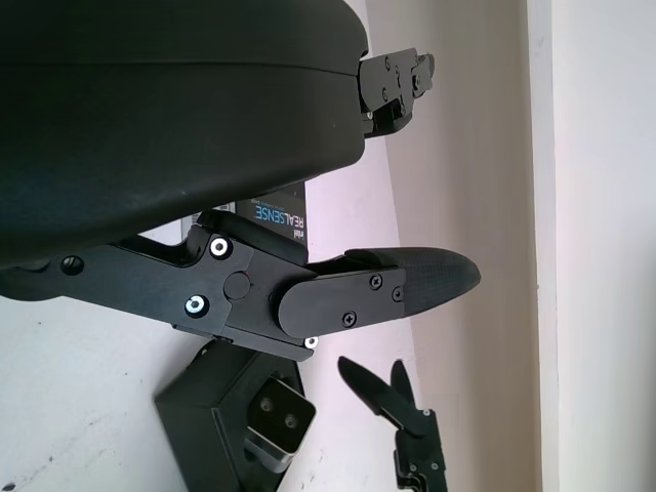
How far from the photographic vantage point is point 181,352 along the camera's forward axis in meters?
0.190

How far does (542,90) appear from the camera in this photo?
1.136 feet

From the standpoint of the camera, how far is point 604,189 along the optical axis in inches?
15.58

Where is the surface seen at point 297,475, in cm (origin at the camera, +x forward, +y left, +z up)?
(26.8, 2.0, -15.6)

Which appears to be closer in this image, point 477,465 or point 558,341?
point 558,341

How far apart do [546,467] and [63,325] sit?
59.4 centimetres

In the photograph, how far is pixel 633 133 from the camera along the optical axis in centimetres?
37.1

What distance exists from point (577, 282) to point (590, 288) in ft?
0.049

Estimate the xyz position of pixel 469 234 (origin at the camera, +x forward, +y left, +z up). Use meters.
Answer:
(0.459, -0.163, 0.010)

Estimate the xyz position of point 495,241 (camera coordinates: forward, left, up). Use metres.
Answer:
(0.448, -0.188, 0.001)

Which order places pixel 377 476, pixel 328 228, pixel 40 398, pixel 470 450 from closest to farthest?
pixel 40 398 < pixel 328 228 < pixel 377 476 < pixel 470 450

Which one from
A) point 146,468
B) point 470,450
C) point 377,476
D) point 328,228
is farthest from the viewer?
point 470,450

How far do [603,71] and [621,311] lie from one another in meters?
0.250

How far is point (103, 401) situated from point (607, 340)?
1.649 feet

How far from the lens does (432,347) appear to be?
538mm

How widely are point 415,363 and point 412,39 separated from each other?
396mm

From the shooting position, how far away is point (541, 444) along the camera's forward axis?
0.507 metres

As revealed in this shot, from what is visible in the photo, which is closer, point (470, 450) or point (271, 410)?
point (271, 410)

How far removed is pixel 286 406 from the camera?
193 millimetres

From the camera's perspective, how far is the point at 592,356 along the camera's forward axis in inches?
18.26

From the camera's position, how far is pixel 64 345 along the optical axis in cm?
14.3

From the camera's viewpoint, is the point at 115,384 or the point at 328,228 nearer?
the point at 115,384

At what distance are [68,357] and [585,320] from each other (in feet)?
1.627
